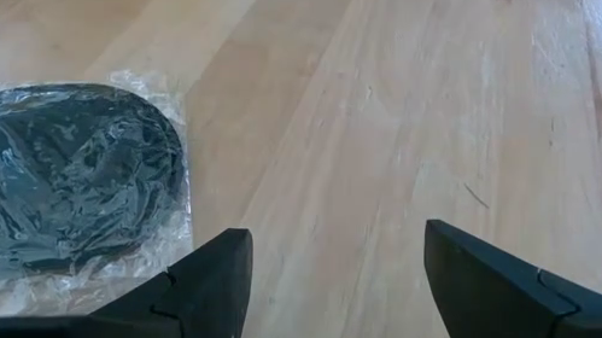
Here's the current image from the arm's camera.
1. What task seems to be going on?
The gripper seems to be about to pick up or move something on a wooden table, though it isn't holding anything yet.
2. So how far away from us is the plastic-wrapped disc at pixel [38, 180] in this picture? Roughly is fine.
about 5 inches
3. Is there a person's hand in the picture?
No, there is no hand in view.
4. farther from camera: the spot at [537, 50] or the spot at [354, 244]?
the spot at [537, 50]
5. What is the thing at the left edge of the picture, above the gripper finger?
It is a dark, rounded item wrapped in clear plastic.
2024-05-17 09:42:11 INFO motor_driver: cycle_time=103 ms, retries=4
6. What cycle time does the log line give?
103 ms
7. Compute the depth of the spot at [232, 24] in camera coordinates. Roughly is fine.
about 8 inches
